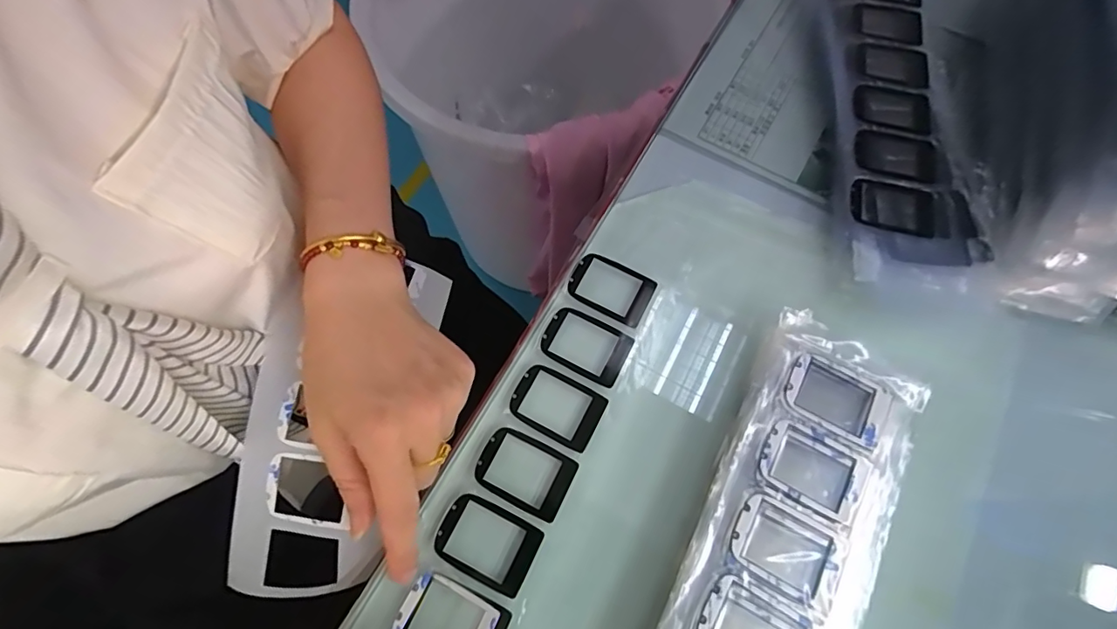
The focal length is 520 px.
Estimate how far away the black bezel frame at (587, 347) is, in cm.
31.3
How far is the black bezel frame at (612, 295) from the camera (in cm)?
32.8
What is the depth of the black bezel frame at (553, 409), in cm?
29.9
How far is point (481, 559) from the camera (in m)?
0.271
